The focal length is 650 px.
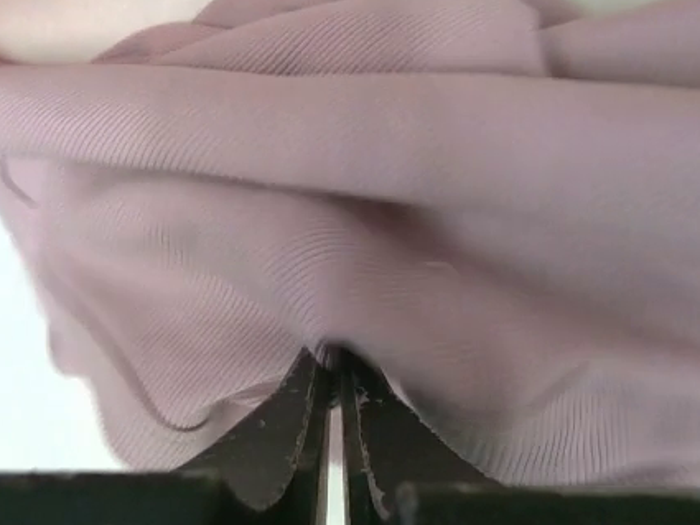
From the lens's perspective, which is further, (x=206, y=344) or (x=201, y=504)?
(x=206, y=344)

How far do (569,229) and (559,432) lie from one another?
4.8 cm

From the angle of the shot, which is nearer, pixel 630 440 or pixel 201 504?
pixel 201 504

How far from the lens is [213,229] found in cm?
15.1

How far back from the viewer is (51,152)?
159mm

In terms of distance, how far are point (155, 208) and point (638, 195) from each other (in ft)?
0.36

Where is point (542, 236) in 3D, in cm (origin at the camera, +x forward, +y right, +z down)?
(14.8, 4.4, -0.6)

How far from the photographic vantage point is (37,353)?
0.24 m

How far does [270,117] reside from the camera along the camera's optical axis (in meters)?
0.14

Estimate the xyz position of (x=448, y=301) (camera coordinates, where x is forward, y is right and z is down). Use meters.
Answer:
(0.144, 0.022, 0.009)

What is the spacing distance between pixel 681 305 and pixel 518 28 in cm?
7.7

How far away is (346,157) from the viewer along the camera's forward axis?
13.9 cm

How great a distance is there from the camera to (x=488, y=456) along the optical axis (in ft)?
0.48

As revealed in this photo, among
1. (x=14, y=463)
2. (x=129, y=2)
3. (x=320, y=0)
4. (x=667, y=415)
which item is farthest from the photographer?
(x=14, y=463)

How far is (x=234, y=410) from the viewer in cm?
16.7

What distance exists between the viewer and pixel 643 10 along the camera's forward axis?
0.16 m

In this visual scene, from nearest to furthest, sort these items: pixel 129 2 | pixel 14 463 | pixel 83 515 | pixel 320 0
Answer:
pixel 83 515, pixel 320 0, pixel 129 2, pixel 14 463

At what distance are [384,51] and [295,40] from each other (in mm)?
22

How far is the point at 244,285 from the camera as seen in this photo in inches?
5.95

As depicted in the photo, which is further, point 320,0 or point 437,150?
point 320,0

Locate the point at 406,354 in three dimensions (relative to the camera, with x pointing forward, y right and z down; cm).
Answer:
(13.3, 1.2, 1.9)

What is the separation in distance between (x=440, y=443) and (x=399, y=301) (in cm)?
5.1

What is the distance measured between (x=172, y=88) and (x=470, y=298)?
84 mm
